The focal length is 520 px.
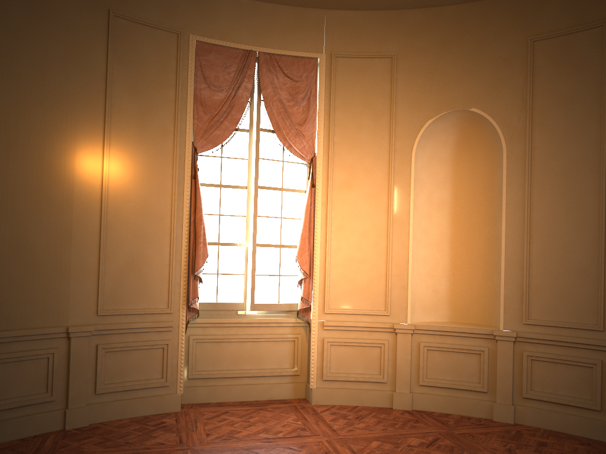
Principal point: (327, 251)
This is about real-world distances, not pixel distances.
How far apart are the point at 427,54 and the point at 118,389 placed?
457 cm

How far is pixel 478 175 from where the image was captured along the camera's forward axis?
227 inches

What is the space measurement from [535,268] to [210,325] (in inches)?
131

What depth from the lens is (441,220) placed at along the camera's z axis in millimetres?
5880

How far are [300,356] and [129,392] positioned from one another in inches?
71.3

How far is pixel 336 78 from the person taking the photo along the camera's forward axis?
18.6 feet

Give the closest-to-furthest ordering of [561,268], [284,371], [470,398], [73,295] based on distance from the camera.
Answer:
[73,295], [561,268], [470,398], [284,371]

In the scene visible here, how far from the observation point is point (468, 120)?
5.62 metres

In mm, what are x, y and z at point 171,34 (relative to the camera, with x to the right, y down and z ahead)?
(-1540, -2142, 5183)

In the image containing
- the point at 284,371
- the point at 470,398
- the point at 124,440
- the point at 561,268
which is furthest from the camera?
the point at 284,371

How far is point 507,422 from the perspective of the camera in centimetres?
509

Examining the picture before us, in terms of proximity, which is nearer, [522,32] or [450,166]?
[522,32]

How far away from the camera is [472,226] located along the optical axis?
5.80 m

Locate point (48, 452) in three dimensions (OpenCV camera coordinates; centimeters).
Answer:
(-212, 153, 399)

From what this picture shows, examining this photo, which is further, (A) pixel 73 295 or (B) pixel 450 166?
(B) pixel 450 166

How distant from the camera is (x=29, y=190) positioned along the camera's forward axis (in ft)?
14.3

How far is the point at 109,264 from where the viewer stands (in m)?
4.83

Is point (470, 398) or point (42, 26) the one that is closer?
point (42, 26)

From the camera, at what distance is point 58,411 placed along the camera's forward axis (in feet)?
14.8

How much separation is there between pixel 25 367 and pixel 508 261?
4.46 metres

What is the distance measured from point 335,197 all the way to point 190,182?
151 centimetres

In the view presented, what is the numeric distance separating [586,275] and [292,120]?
329 centimetres

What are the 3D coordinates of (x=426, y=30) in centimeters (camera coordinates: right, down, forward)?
(106, -235, 559)
